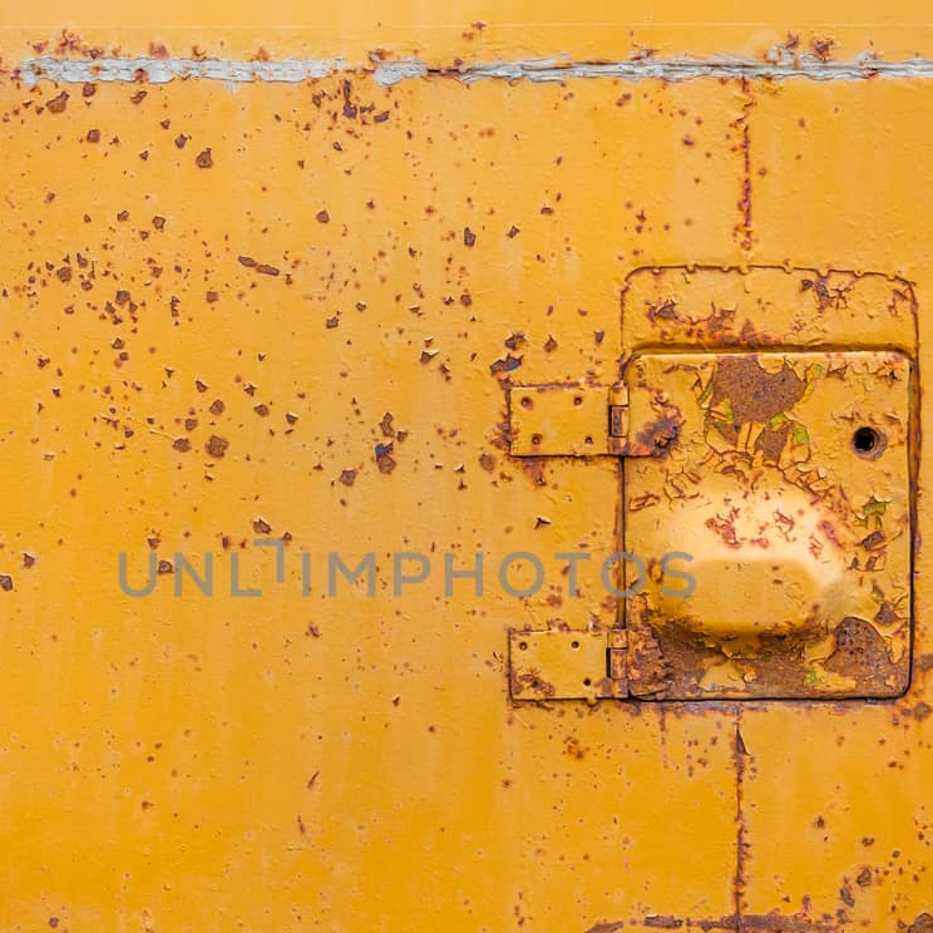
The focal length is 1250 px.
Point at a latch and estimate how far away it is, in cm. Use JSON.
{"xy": [736, 526], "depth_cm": 59.8}
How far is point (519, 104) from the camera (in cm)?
60.3
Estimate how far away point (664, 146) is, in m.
0.603
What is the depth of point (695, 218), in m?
0.604
